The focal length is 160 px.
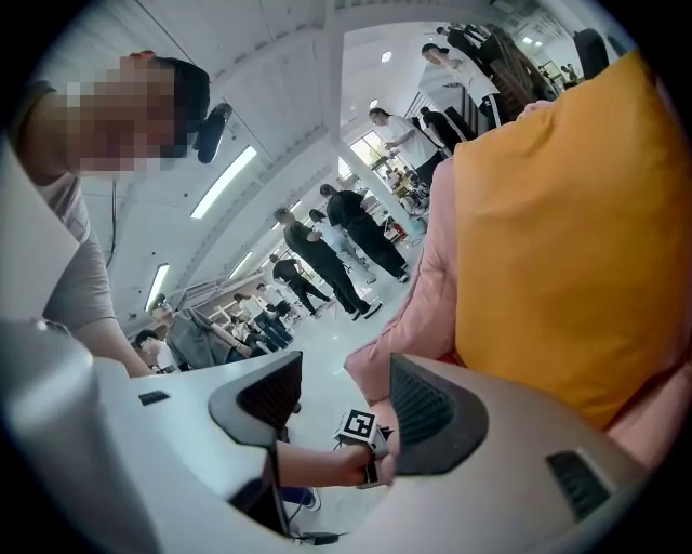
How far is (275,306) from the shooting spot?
13.779 ft

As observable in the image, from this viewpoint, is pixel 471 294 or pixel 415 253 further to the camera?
pixel 415 253

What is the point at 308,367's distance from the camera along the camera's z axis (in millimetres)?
1958

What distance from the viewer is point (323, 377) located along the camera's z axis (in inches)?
61.26

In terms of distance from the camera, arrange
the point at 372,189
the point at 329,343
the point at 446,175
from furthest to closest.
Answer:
the point at 372,189 → the point at 329,343 → the point at 446,175

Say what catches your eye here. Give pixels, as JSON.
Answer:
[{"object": "orange cushion", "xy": [573, 215]}]

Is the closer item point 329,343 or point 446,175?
point 446,175

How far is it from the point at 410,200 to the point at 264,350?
15.167 ft

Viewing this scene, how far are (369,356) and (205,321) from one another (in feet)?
4.918

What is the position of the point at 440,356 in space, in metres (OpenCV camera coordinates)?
(0.253, 0.217, 0.369)

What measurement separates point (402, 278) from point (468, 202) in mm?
1933

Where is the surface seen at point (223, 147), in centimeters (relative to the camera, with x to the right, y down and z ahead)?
(-159.3, -166.3, 151.7)

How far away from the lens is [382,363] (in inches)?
15.98

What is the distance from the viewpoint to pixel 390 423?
33.6 centimetres

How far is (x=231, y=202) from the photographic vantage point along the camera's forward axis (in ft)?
8.820

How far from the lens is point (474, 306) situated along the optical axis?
9.96 inches

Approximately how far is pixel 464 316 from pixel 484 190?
24.1 centimetres

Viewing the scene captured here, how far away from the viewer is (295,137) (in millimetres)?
2396
